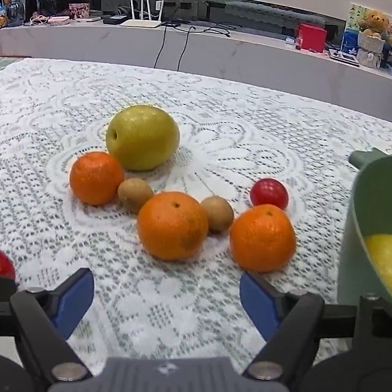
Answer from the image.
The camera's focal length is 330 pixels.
Of the spot at (249, 255) and the spot at (165, 138), which has the smaller depth?
the spot at (249, 255)
The low white TV bench at (218, 48) is further than the spot at (388, 229) by how much?
122.2 cm
Which one is deeper in the image, the spot at (228, 221) or the spot at (368, 247)?
the spot at (228, 221)
In this photo, does the spot at (358, 175) lie less than 30 cm from the point the shot was taken from?
yes
